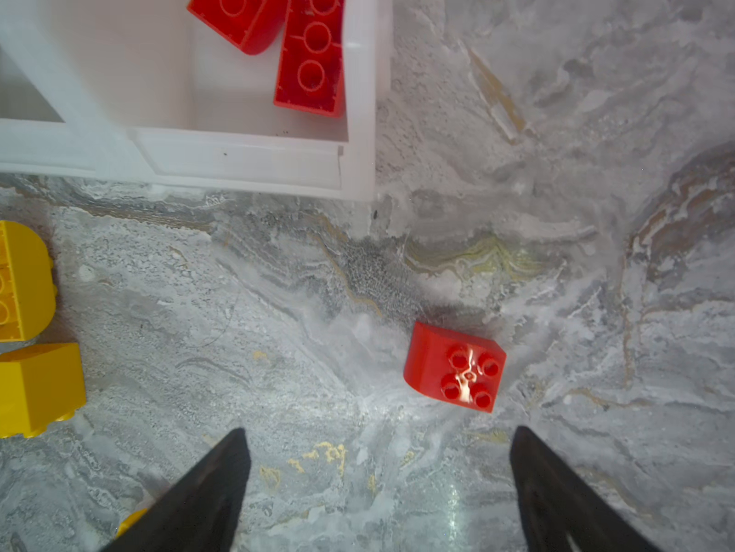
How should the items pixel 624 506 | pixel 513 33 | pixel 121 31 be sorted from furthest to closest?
1. pixel 624 506
2. pixel 513 33
3. pixel 121 31

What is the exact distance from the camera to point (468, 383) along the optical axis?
16.1 cm

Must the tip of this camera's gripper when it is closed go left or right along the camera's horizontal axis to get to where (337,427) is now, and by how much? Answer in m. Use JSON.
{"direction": "left", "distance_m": 0.021}

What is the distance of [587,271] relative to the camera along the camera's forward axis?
16.8cm

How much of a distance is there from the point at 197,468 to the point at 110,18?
0.510 feet

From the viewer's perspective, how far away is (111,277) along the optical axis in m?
0.198

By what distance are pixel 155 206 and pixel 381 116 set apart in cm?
14.4

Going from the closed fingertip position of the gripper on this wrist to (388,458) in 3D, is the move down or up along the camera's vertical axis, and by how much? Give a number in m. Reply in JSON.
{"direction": "down", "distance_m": 0.055}

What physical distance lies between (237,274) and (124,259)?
0.240 ft

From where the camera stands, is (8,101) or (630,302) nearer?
(630,302)

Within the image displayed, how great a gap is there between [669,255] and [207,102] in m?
0.265

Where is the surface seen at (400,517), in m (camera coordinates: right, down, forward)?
(0.021, 0.141, 0.196)

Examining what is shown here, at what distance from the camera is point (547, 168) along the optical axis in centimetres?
16.4

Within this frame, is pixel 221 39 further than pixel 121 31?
Yes

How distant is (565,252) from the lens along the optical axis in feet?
0.551

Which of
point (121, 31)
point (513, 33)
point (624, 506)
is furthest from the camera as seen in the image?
point (624, 506)

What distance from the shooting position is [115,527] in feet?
0.715

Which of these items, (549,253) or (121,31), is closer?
(121,31)

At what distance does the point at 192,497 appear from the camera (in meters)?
0.071

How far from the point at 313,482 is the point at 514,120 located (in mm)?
232

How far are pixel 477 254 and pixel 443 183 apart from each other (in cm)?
4.2

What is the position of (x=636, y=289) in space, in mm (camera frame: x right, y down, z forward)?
(148, 7, 166)

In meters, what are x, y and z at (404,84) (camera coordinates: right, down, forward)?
(0.021, -0.097, 0.167)

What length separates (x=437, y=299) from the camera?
178mm

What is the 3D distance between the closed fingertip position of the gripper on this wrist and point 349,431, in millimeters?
106

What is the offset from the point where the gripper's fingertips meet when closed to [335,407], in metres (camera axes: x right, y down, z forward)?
(-0.023, 0.026, 0.096)

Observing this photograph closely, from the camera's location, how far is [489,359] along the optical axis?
0.509 ft
